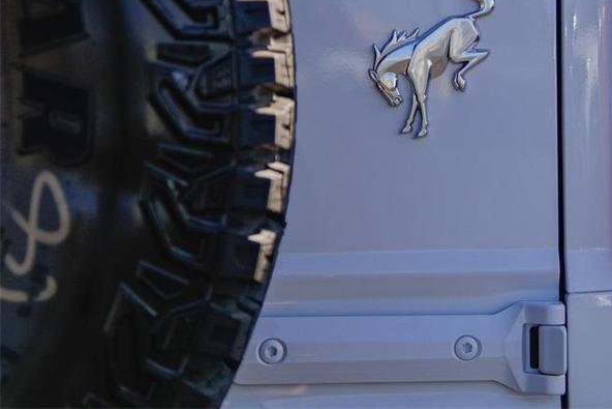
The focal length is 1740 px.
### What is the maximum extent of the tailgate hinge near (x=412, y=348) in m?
0.27

